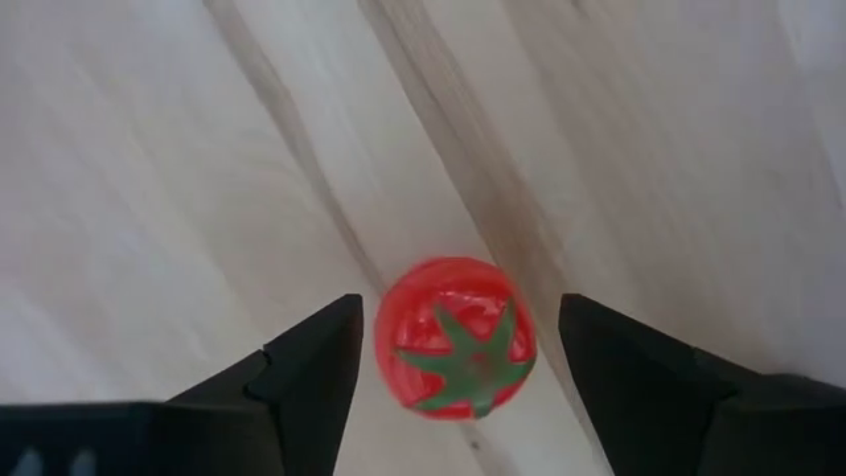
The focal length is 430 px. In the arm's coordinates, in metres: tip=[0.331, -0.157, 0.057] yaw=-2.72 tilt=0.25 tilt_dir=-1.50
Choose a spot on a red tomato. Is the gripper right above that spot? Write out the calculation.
Red tomato: at (455, 337)
Where the gripper would land: (455, 299)
Error right in the image ~ 0.000 m
Error up in the image ~ -0.011 m
Image right, in the arm's axes = (cos(yaw), sin(yaw)) = (cos(-2.72), sin(-2.72)) = (-0.912, -0.409)
Image up, in the arm's axes = (-sin(yaw), cos(yaw)) = (0.409, -0.912)
Move = error right * image right + error up * image up = 0.000 * (-0.912, -0.409) + (-0.011) * (0.409, -0.912) = (-0.004, 0.010) m
Goal = tip + move = (0.331, -0.157) + (-0.004, 0.010) = (0.327, -0.147) m
Distance to move = sqrt((-0.004)**2 + 0.010**2) = 0.011 m
Lined up (within 0.02 m)? 0.011 < 0.02, so yes
